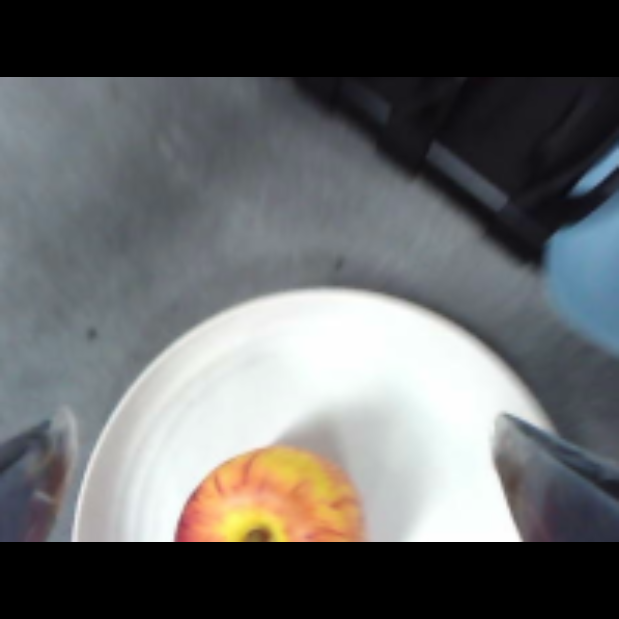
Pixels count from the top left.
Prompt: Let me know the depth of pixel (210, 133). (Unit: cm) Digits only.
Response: 30.3

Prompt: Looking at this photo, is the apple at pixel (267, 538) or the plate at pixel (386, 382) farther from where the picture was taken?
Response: plate

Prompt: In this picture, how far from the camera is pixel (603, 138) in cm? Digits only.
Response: 26.7

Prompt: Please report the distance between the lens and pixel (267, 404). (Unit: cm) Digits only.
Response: 26.7

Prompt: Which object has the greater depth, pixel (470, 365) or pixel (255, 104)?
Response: pixel (255, 104)

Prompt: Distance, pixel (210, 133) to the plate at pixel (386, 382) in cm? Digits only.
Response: 15.0

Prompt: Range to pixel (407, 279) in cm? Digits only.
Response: 28.3

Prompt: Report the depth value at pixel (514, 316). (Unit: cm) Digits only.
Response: 27.8

